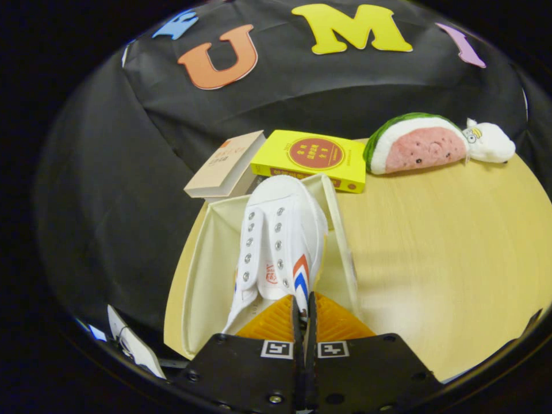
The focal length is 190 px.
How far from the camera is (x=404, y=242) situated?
25.8 centimetres

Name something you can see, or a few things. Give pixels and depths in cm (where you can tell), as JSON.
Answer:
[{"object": "round light-wood table", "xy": [455, 247], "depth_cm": 19.9}, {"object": "yellow book", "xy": [314, 158], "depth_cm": 40.7}, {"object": "beige book", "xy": [225, 167], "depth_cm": 46.5}, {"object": "small white plush", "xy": [489, 142]}, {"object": "watermelon plush", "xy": [417, 144], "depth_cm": 29.0}, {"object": "open white storage box", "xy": [204, 270], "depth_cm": 23.1}]

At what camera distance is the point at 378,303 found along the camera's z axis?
0.684 feet

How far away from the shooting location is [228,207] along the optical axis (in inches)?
10.83

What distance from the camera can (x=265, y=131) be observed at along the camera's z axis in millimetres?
672

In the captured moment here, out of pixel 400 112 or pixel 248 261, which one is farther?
pixel 400 112

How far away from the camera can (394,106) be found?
0.453 meters

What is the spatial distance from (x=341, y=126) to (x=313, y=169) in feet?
1.141

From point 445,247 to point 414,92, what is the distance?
601 mm

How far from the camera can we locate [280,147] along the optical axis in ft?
1.458

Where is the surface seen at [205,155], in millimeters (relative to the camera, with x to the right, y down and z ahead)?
(-343, -275, 805)

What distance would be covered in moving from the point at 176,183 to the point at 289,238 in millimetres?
852

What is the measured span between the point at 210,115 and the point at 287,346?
82.5 centimetres

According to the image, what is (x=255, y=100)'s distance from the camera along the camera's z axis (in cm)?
57.7

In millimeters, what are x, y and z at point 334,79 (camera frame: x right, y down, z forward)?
(164, -492, 450)

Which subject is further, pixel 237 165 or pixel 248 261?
pixel 237 165

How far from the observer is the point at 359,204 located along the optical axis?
359 mm

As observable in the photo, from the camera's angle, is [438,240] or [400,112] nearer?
[438,240]
